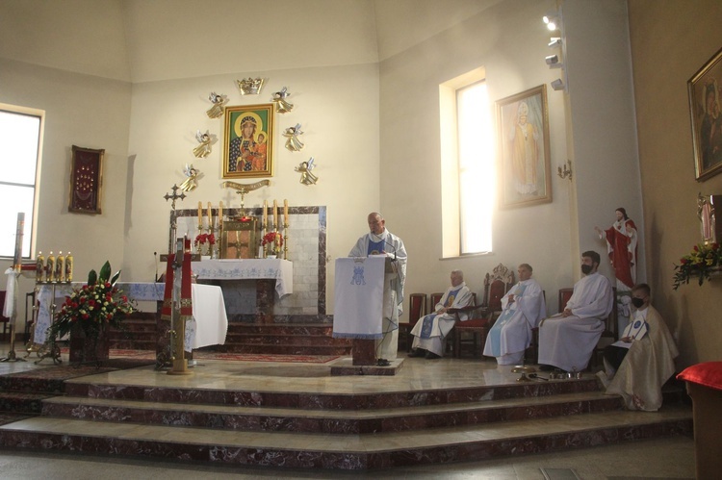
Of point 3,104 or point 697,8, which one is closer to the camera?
point 697,8

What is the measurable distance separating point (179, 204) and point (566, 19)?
8035 mm

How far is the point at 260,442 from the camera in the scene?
14.5 feet

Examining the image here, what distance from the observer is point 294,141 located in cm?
1182

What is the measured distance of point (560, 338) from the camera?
6.69 metres

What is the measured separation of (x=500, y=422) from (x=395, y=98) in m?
7.59

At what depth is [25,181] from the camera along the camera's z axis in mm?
11289

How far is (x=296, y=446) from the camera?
4262 mm

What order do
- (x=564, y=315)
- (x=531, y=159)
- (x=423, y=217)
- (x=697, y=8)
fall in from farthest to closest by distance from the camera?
(x=423, y=217) > (x=531, y=159) > (x=564, y=315) > (x=697, y=8)

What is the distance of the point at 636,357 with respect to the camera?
5.77 m

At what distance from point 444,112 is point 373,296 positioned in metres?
5.26

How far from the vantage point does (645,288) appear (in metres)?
6.15

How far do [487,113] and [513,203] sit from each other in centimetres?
176

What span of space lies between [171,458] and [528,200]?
6.23m

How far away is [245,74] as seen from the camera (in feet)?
40.4

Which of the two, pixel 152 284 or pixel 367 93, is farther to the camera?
pixel 367 93

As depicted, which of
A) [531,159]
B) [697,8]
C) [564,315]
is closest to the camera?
[697,8]

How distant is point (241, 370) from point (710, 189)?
5.18 metres

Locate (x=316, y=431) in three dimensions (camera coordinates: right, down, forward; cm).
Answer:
(-35, 151, 467)

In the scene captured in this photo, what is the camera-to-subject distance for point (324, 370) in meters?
6.74

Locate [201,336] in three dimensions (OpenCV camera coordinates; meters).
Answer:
(-1.92, 1.16, 7.14)

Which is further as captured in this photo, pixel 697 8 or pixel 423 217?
pixel 423 217

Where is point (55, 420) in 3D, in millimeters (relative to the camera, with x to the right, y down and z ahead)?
(-2658, 1574, 5145)
